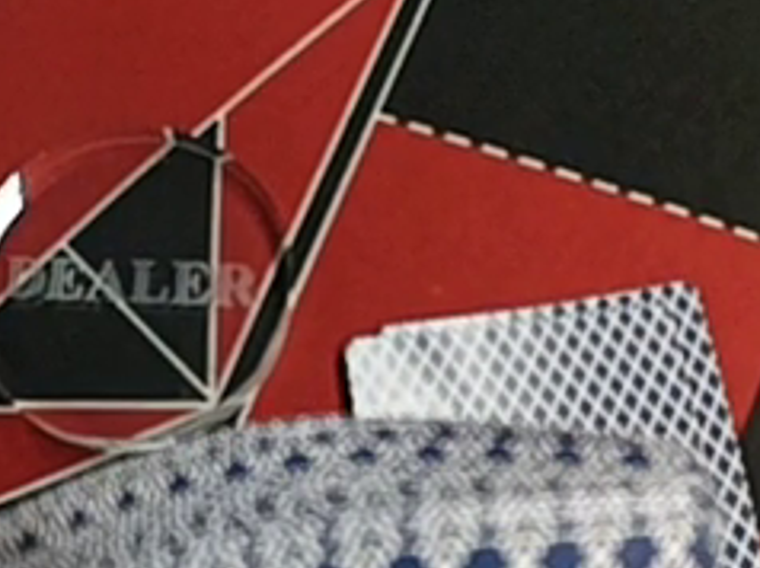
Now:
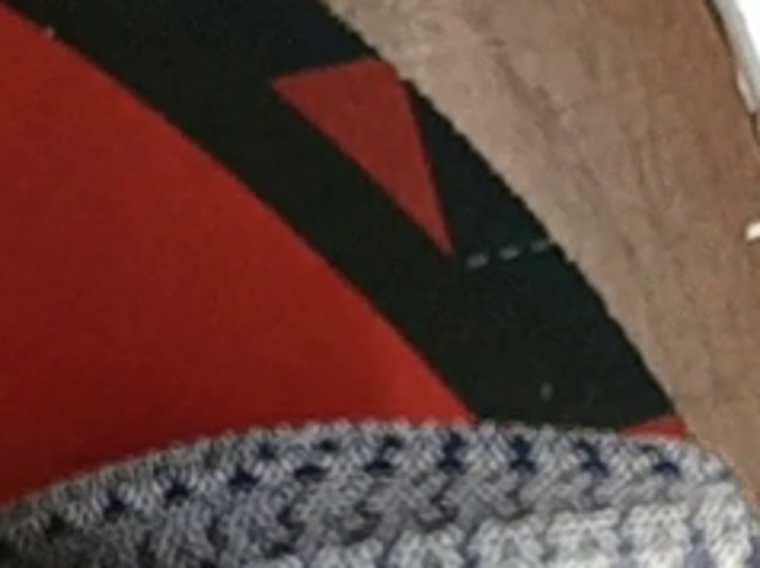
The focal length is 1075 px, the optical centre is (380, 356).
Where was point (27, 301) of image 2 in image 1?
out of view
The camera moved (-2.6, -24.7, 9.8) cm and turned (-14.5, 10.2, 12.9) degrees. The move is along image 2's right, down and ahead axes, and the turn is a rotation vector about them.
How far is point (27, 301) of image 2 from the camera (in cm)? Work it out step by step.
Match in image 1: out of view, so can't triangulate
Depth by eye ≈ 9.6 cm
